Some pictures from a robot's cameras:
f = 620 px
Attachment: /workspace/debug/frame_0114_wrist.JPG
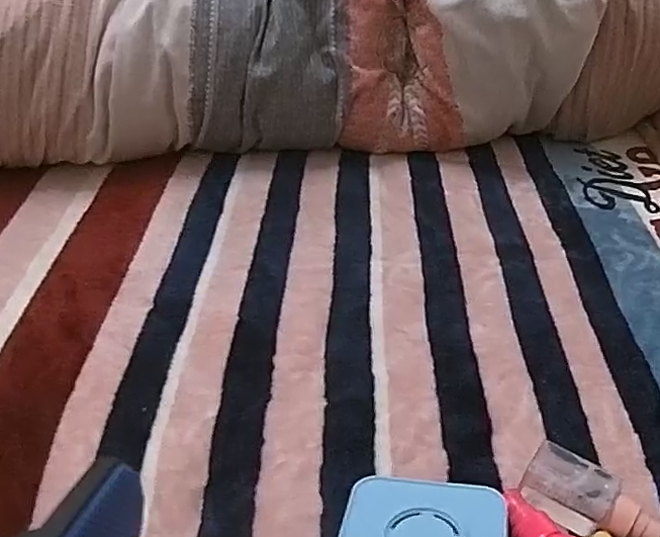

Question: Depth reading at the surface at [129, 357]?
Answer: About 42.0 centimetres.

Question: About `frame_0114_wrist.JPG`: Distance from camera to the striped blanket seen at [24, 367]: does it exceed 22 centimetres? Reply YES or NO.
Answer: YES.

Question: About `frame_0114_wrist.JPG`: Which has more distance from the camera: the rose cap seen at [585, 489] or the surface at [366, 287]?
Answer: The surface at [366, 287].

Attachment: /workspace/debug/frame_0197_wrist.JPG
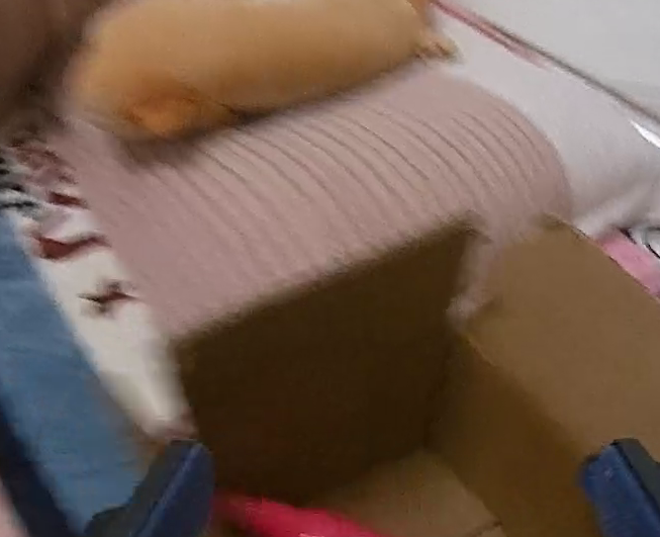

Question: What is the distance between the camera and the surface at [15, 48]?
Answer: About 50.1 centimetres.

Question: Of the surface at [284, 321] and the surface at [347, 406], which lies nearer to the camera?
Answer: The surface at [284, 321].

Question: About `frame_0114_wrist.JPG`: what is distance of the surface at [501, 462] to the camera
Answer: About 34.8 centimetres.

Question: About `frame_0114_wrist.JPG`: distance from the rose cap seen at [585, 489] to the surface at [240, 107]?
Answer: About 46.9 centimetres.

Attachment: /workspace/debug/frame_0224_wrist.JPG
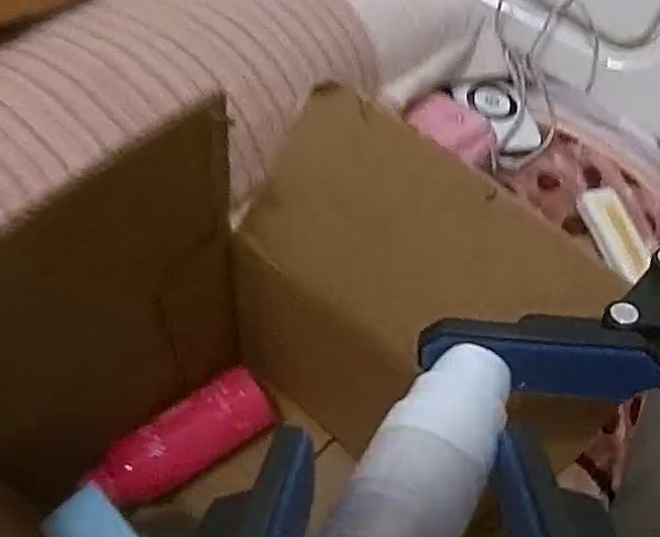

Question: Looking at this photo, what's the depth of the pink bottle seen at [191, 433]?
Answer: About 27.3 centimetres.

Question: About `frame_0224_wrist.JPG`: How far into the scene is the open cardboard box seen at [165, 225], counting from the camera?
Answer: About 20.3 centimetres.

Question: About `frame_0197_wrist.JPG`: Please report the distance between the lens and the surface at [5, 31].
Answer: About 47.2 centimetres.

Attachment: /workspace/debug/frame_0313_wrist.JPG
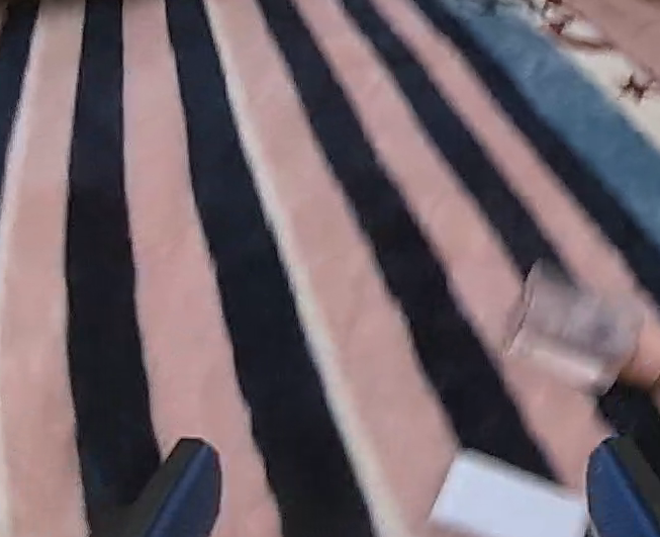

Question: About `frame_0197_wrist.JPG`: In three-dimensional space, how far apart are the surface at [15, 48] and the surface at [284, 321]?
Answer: About 45.7 centimetres.

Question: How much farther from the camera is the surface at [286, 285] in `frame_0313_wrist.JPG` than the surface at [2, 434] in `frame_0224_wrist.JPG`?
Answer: 7.5 centimetres.

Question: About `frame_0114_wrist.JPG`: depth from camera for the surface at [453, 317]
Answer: About 45.6 centimetres.

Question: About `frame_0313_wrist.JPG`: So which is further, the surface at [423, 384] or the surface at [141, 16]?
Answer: The surface at [141, 16].

